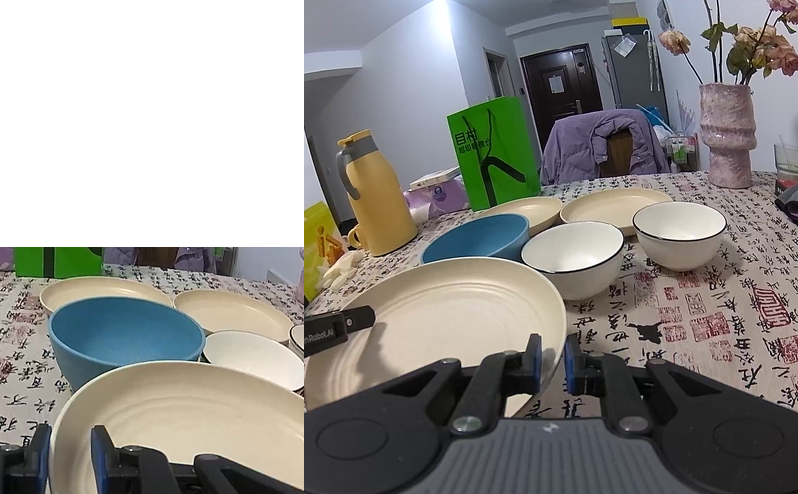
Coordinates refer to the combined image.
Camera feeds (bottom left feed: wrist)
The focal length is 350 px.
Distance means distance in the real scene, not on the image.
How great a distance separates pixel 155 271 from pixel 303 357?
46.3cm

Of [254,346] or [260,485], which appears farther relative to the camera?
[254,346]

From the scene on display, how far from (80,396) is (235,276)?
2.134 meters

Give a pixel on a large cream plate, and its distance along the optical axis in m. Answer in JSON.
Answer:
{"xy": [204, 437], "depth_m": 0.211}

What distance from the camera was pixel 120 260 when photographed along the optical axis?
1.235 meters

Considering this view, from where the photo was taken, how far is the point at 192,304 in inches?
22.22

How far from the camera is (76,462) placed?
0.490 ft

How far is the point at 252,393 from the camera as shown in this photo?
0.758 feet

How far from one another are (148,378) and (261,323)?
395 mm

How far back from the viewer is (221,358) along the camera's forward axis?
1.184 feet

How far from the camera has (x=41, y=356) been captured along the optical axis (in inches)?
15.14

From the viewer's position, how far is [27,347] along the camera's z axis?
396 millimetres

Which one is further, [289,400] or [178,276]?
[178,276]

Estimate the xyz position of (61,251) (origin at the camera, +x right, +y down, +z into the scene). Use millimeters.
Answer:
(-164, -224, 606)

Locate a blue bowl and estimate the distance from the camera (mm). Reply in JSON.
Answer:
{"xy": [125, 338], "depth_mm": 380}

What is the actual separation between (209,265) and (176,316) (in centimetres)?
104.9

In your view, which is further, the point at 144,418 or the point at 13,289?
the point at 13,289

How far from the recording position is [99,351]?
14.54 inches

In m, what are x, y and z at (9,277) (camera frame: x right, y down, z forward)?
(-0.271, -0.180, 0.612)
